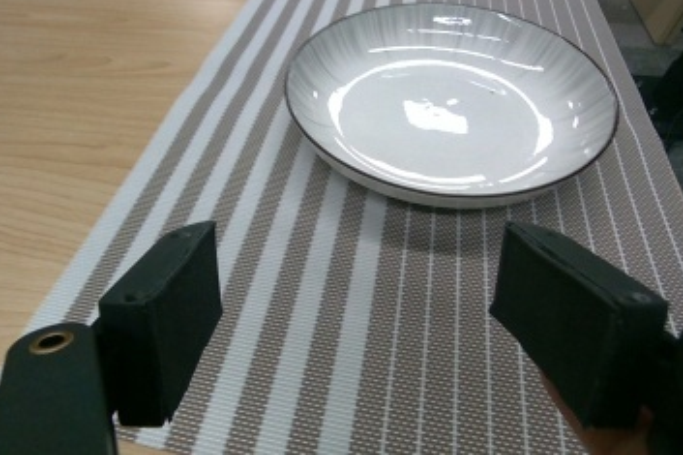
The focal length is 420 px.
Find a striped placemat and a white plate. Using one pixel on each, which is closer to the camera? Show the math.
Striped placemat: at (362, 363), depth ≈ 17.3 cm
White plate: at (453, 107), depth ≈ 26.6 cm
Compare the depths: 17.3 < 26.6
Closer: striped placemat
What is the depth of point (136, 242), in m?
0.215
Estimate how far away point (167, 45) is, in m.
0.336
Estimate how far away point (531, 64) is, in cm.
27.2
